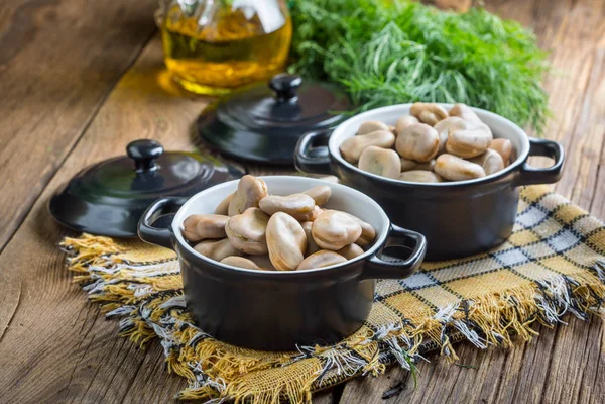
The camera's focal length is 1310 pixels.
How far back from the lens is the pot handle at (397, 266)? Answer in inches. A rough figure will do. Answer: 23 inches
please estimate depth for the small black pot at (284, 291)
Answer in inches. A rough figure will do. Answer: 23 inches
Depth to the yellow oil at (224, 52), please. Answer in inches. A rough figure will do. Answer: 35 inches
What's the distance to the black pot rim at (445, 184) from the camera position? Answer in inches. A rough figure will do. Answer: 26 inches
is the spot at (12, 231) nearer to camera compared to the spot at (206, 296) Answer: no
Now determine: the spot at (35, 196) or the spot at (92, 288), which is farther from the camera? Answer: the spot at (35, 196)
